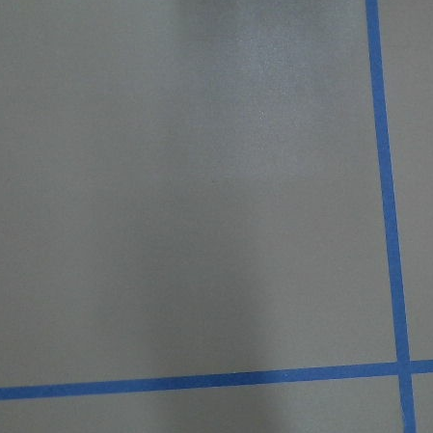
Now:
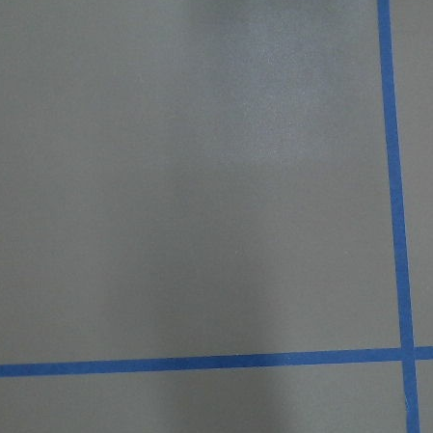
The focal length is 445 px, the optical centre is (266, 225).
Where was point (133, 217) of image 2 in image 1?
[127, 236]
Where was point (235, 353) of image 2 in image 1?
[232, 371]
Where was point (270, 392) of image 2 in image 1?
[267, 410]
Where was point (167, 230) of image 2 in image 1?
[161, 248]
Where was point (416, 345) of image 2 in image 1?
[412, 359]
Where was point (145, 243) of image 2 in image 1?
[139, 262]
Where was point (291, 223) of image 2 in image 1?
[285, 239]
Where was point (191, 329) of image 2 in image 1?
[187, 348]
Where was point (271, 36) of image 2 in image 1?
[262, 53]
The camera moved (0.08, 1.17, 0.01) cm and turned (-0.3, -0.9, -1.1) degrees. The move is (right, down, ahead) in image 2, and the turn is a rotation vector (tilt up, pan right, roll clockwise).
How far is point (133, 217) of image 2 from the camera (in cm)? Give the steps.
Same point in image 1: (127, 236)
Lens distortion: small
Without the rotation = (127, 236) rotated by (0.3, 0.9, 1.1) degrees = (134, 231)
Shift in y = 231 - 217 = 14 px
Pixels from centre = 231 - 225 = 6 px
Depth = (focal length * move down - pixels from centre * move ahead) / shift = (445 * 1.17 - 6 * 0.01) / 14 = (520.65 - 0.06) / 14 = 520.59 / 14 = 37.2 cm
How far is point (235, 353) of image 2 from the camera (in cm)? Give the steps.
Same point in image 1: (232, 371)
Lens distortion: small
Without the rotation = (232, 371) rotated by (0.3, 0.9, 1.1) degrees = (236, 368)
Shift in y = 368 - 353 = 15 px
Pixels from centre = 368 - 225 = 143 px
Depth = (focal length * move down - pixels from centre * move ahead) / shift = (445 * 1.17 - 143 * 0.01) / 15 = (520.65 - 1.43) / 15 = 519.22 / 15 = 34.6 cm
